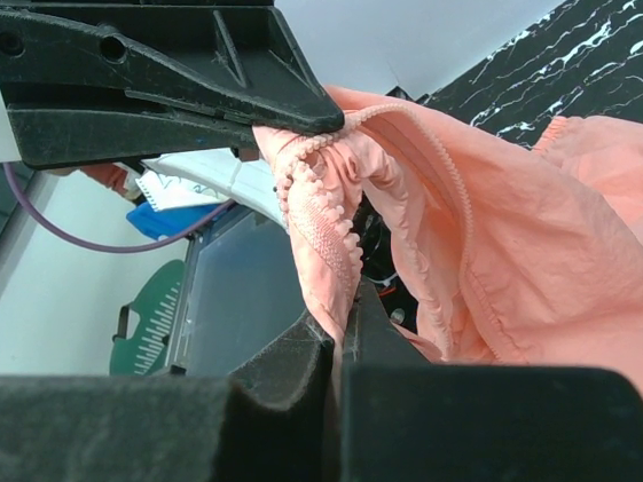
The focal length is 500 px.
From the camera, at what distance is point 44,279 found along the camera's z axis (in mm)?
2297

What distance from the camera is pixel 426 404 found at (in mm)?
32

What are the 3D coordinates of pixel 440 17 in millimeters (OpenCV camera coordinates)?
(167, -313, 675)

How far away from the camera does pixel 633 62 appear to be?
470mm

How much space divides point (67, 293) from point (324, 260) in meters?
2.498

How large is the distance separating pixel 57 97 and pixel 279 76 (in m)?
0.079

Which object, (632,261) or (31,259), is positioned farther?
(31,259)

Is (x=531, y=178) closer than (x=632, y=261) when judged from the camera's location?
Yes

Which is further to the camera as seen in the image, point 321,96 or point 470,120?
point 470,120

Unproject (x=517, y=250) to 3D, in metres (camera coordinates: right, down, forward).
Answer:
(0.093, 0.004, 0.228)

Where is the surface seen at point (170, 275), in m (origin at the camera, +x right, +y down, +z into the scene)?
(-0.404, 0.092, 1.393)

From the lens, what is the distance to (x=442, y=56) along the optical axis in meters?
0.720

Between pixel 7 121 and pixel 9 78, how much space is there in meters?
0.025

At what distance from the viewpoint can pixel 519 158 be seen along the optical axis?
204 millimetres

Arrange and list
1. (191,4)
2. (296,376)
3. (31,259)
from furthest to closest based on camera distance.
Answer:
(31,259), (191,4), (296,376)

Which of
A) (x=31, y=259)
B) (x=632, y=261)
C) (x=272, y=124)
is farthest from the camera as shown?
(x=31, y=259)

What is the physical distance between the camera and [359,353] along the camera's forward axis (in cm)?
8.9

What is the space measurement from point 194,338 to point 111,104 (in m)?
0.763

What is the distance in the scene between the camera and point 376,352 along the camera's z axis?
0.089 metres

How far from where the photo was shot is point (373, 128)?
0.562ft

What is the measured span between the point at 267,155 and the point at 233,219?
87.3 cm

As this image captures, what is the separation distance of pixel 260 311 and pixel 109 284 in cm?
192.5

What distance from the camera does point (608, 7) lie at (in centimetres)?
53.1
